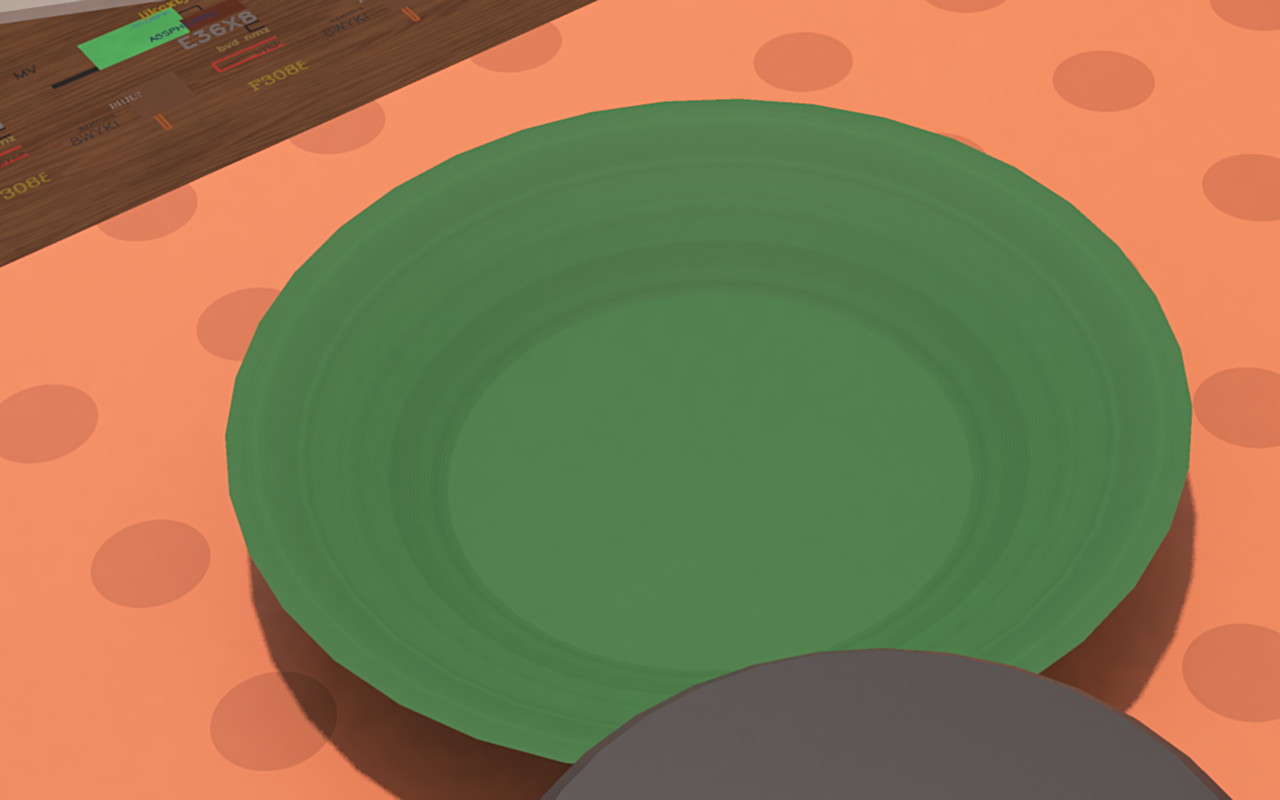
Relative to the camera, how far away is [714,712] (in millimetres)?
215

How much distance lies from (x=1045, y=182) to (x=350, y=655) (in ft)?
0.56

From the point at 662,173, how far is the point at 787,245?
0.03 m

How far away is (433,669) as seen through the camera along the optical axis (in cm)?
38.2

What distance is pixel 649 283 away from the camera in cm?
45.8

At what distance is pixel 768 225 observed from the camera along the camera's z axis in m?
0.46

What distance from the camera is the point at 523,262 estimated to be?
45.6 cm

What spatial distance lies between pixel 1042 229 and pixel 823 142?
1.73 inches

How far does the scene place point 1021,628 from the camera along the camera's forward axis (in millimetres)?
382

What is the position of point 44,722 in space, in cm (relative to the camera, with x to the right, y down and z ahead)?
(-9.1, 4.9, 40.1)

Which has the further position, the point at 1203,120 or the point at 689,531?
the point at 1203,120

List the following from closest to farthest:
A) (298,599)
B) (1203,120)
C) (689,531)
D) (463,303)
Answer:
(298,599) < (689,531) < (463,303) < (1203,120)

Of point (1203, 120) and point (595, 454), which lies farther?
point (1203, 120)

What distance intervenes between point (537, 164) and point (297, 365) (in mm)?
62

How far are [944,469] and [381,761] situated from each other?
0.10 metres

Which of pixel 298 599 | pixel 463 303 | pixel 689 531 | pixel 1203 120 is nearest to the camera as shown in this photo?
pixel 298 599

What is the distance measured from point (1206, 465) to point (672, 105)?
0.375 feet

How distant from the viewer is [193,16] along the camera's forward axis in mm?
2125

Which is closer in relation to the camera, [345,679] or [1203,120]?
[345,679]

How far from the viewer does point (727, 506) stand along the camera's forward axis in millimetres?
420

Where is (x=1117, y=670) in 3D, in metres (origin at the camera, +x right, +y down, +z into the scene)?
(0.072, 0.041, 0.397)

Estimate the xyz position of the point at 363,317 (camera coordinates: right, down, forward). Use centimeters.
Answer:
(-4.6, -1.4, 44.0)

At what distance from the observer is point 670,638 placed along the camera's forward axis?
0.40 m
